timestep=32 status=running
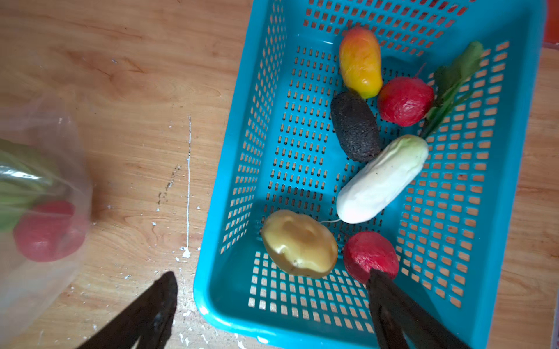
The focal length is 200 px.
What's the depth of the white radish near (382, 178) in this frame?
Approximately 9.0 inches

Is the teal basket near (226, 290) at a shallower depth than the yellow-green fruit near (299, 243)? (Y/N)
Y

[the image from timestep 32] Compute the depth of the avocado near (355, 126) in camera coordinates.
Approximately 9.1 inches

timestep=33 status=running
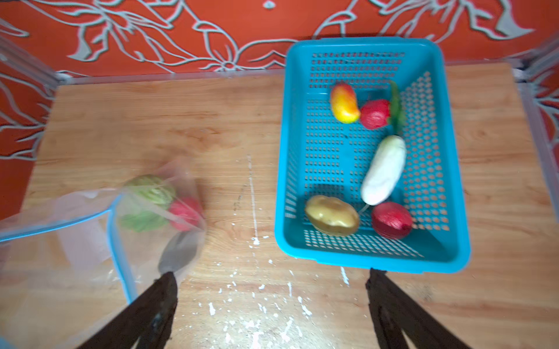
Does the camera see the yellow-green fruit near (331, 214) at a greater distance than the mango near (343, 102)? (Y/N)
N

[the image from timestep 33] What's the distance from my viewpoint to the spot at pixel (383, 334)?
Approximately 3.2 inches

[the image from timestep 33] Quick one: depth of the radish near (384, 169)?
Approximately 13.7 inches

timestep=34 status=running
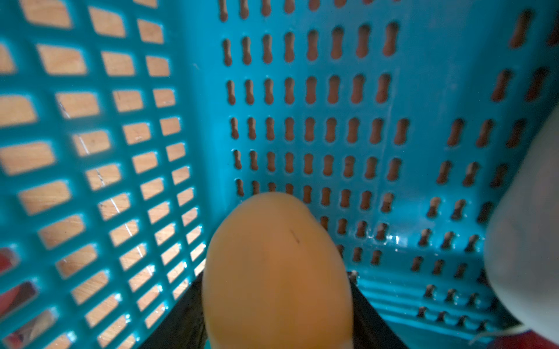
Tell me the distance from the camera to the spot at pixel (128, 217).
Approximately 2.9 inches

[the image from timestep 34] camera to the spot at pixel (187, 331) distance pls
Approximately 2.9 inches

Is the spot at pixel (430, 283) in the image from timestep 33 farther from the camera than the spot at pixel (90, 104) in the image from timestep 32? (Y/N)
Y

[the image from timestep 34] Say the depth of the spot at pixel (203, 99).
Approximately 3.7 inches

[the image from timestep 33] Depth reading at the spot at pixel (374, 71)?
Approximately 15.4 inches

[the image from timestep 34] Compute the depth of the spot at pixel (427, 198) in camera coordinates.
Approximately 3.3 inches

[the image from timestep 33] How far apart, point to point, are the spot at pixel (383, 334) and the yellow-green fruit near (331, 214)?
Approximately 10.0 inches

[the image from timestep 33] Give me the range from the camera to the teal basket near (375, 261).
Approximately 10.6 inches

